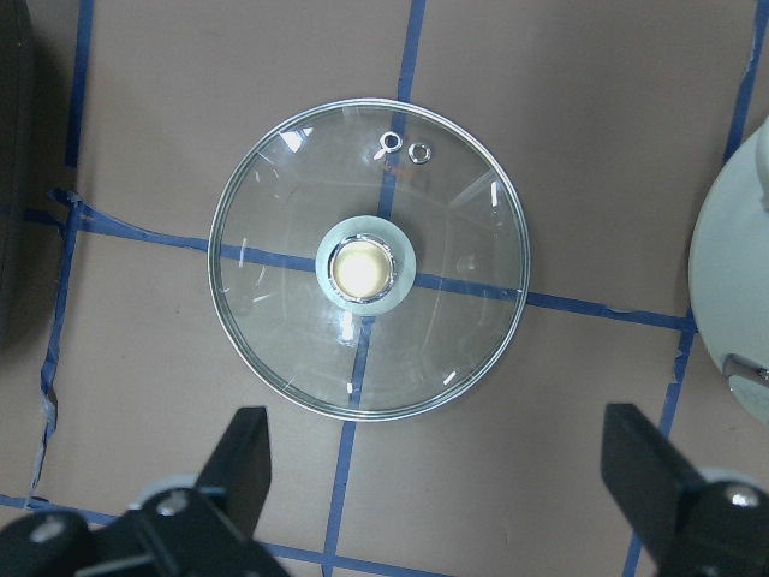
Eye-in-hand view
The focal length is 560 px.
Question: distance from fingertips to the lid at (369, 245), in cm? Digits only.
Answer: 20.9

